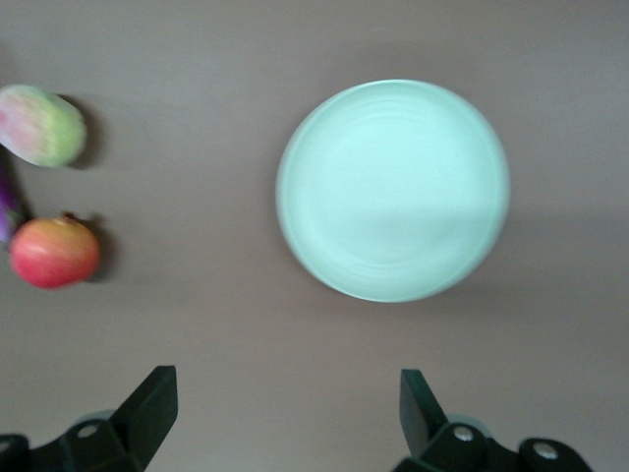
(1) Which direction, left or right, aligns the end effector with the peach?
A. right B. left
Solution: B
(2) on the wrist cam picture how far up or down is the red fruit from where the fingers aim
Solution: Up: 1.9 centimetres
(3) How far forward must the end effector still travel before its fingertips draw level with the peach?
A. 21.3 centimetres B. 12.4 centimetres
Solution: A
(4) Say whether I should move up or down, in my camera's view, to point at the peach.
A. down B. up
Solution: B
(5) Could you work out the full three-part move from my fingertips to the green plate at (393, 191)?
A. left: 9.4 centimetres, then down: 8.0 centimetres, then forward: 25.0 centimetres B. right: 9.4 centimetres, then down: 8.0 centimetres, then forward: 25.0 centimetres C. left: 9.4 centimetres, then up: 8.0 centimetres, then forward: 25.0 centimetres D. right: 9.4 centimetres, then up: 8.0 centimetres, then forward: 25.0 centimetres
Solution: D
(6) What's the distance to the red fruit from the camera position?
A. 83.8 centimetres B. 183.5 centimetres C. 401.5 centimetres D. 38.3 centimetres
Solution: D
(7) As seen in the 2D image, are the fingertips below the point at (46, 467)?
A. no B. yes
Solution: A
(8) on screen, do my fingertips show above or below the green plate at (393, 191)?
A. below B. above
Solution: A
